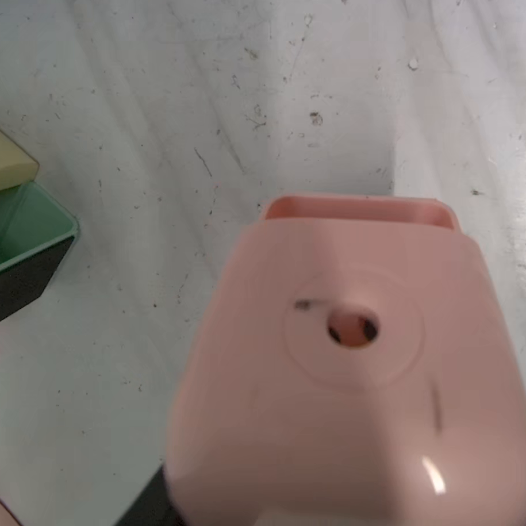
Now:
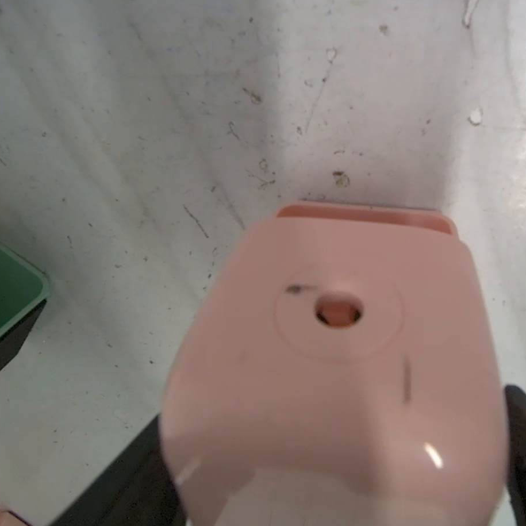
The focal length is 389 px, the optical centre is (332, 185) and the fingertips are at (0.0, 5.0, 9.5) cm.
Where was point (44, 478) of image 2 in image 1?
[41, 452]
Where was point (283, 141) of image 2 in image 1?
[273, 89]
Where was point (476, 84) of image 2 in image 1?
[411, 38]
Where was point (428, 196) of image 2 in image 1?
[384, 131]
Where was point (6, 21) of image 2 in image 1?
[78, 4]
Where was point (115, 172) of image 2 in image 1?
[144, 121]
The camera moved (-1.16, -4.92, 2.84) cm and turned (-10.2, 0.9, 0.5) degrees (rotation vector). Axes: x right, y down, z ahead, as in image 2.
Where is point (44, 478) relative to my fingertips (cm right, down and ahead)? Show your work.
In image 1: (41, 452)
Lens distortion: small
Without the rotation = (41, 452) rotated by (10.2, -0.9, -0.5) degrees = (62, 365)
Disparity in y = 365 - 478 = -113 px
Pixels from centre = 365 - 185 = 180 px
Depth = (focal length * move down - pixels from centre * move ahead) / disparity = (389 * (-4.92) - 180 * 2.84) / (-113) = (-1913.88 - 511.2) / (-113) = -2425.08 / (-113) = 21.5 cm
Right of the camera ≈ -16.1 cm
Down from the camera ≈ 15.3 cm
From the fingertips = (right, down, depth) - fingertips = (-16.1, 15.3, 21.5) - (0.0, 5.0, 9.5) = (-16.1, 10.3, 12.0) cm
If I closed now, would that point be between the fingertips? no
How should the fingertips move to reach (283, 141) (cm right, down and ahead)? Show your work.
In image 1: (273, 89)
Lens distortion: small
Without the rotation = (273, 89) rotated by (10.2, -0.9, -0.5) degrees = (262, 12)
Disparity in y = 12 - 141 = -129 px
Pixels from centre = 12 - 185 = -173 px
Depth = (focal length * move down - pixels from centre * move ahead) / disparity = (389 * (-4.92) - (-173) * 2.84) / (-129) = (-1913.88 - (-491.32)) / (-129) = -1422.56 / (-129) = 11.0 cm
Right of the camera = (x - centre x) * depth / focal length = (283 - 332) * 11.0 / 389 = -1.4 cm
Down from the camera = (y - centre y) * depth / focal length = (141 - 185) * 11.0 / 389 = -1.2 cm
From the fingertips = (right, down, depth) - fingertips = (-1.4, -1.2, 11.0) - (0.0, 5.0, 9.5) = (-1.4, -6.2, 1.5) cm
If I closed now, would that point be between the fingertips? no
